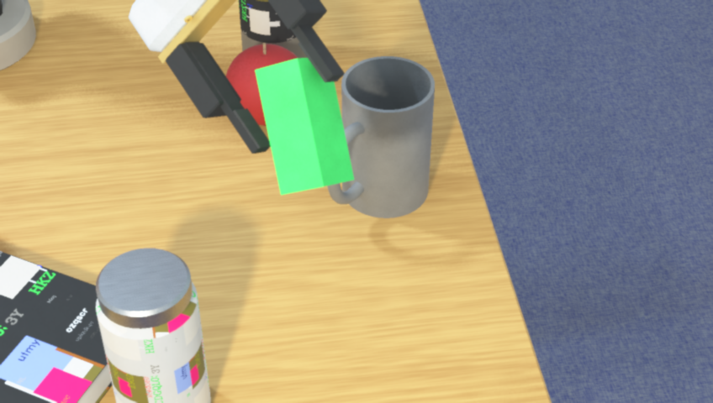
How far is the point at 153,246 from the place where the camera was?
0.906 metres

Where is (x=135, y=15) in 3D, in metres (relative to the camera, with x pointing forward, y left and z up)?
(0.666, 0.126, 0.107)

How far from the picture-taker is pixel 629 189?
2.260 m

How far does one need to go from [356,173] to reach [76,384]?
27.2cm

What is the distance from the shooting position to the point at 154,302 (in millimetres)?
691

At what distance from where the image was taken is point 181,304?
2.292ft

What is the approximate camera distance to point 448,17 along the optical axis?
269.3 cm

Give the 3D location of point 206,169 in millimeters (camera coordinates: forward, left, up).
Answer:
(973, 125, 27)

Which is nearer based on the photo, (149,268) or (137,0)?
(137,0)

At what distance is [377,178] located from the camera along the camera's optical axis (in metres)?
0.903

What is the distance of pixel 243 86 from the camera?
3.195 ft

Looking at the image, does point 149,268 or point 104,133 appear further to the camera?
point 104,133

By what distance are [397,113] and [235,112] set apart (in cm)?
23.3

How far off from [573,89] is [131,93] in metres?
1.597

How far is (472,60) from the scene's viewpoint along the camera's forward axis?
257.0cm

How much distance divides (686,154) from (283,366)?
169.1 centimetres

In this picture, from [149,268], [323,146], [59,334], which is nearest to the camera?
[323,146]

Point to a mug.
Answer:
(387, 136)
